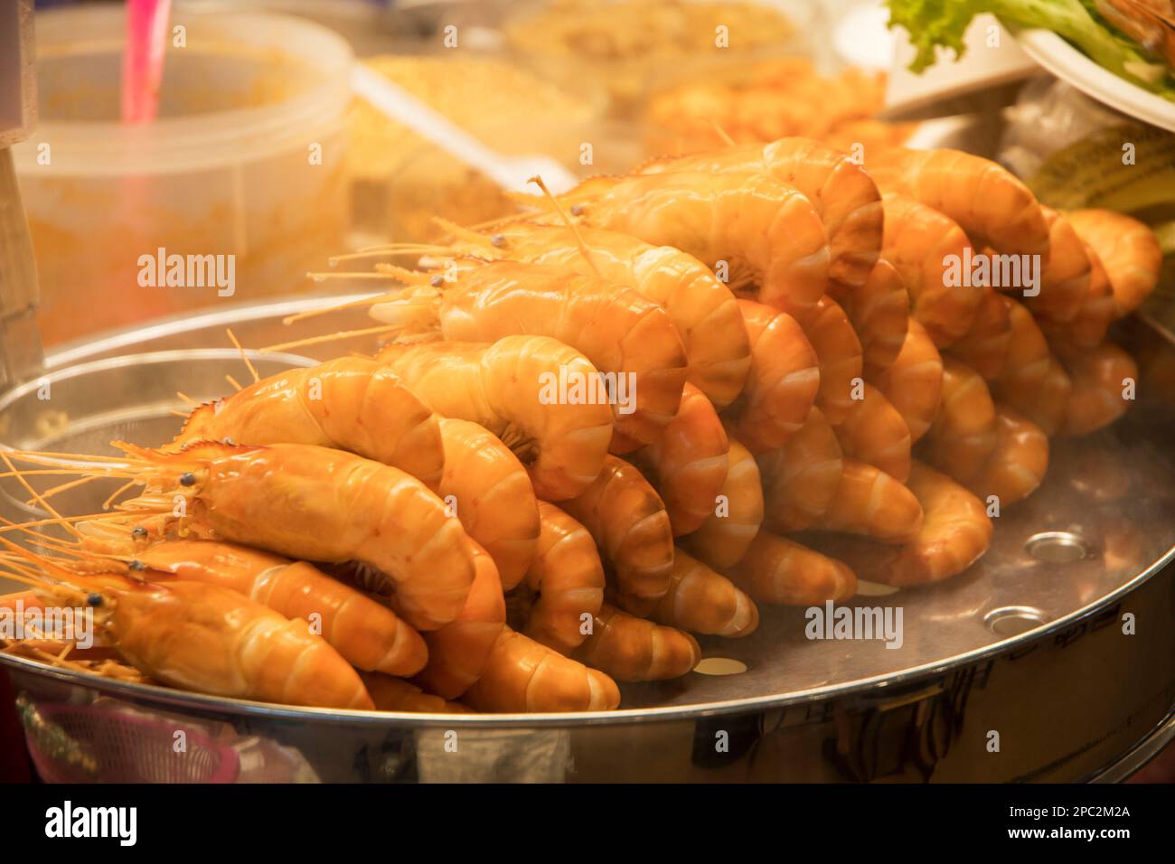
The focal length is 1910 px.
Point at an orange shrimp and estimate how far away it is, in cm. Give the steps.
Pixel: (313, 512)
Endpoints: (20, 453), (471, 562)
Apparent size = √((471 − 20)² + (562 − 453)²) = 464 px
Physical size ≈ 12.8 cm
Depth = focal length × physical size / apparent size = 1910 × 12.8 / 464 = 52.7 cm
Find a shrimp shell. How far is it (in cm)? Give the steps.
Pixel: (330, 417)
Endpoints: (192, 411), (438, 428)
Apparent size = √((438 − 192)² + (428 − 411)²) = 247 px
Physical size ≈ 7.0 cm
Depth = focal length × physical size / apparent size = 1910 × 7.0 / 247 = 54.1 cm
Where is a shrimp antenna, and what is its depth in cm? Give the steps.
Pixel: (568, 223)
Endpoints: (535, 175), (603, 277)
Apparent size = √((603 − 535)² + (277 − 175)²) = 123 px
Physical size ≈ 3.9 cm
Depth = focal length × physical size / apparent size = 1910 × 3.9 / 123 = 60.6 cm
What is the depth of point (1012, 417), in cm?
72.5
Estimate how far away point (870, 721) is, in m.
0.546
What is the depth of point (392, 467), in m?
0.536
